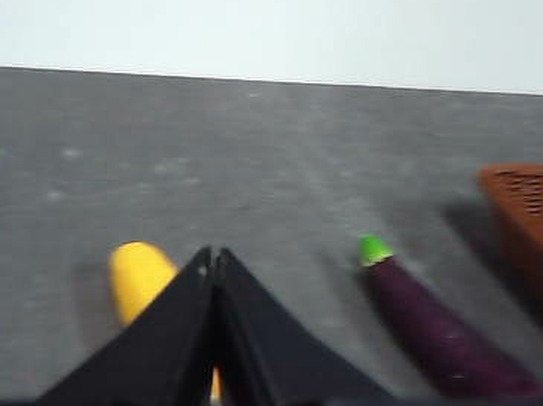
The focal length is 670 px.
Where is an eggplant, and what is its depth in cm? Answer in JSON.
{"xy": [439, 326], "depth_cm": 42.1}
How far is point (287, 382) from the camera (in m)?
0.08
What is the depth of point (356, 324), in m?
0.45
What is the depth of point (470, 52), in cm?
87.3
